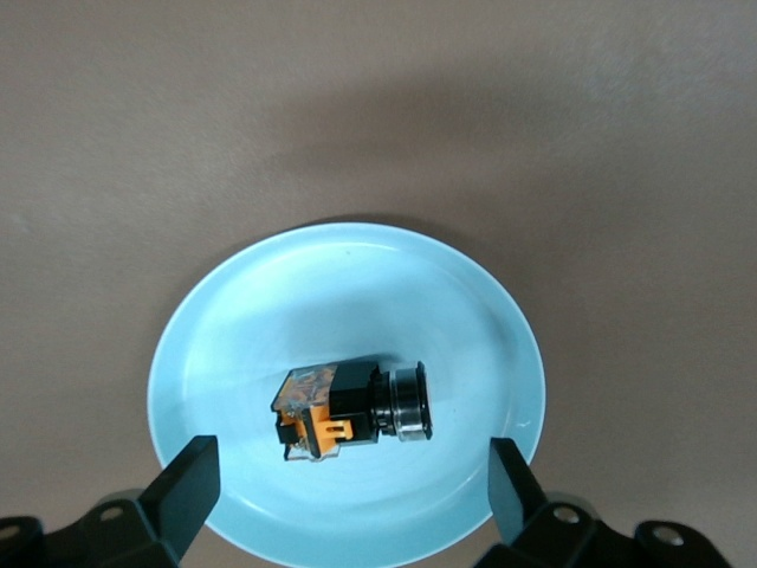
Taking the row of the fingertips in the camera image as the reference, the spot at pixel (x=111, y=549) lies below it.
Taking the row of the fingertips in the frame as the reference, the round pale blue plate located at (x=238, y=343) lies above it.
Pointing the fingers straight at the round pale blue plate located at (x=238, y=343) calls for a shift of 58 mm left and 32 mm up.
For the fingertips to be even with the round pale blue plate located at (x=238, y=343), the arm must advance 55 mm.
